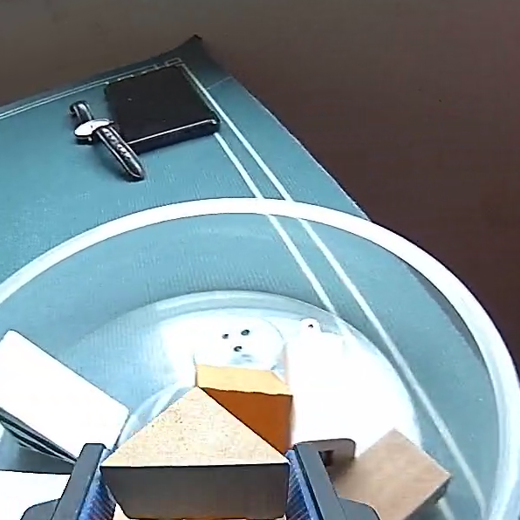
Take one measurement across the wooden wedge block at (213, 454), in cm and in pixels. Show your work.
Actual span ≈ 3.5 cm
Endpoints: (110, 454), (282, 454)
Span in pixels = 282 − 110 = 172 px
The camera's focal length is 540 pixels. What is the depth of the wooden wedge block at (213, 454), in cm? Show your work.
Distance from the camera = focal length × actual span ÷ span in pixels = 540 × 3.5 ÷ 172 = 11.0 cm
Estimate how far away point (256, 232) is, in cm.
24.9
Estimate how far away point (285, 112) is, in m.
0.551
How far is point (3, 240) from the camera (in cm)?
33.4
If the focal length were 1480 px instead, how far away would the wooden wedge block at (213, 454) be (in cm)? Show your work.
Distance from the camera = focal length × actual span ÷ span in pixels = 1480 × 3.5 ÷ 172 = 30.1 cm
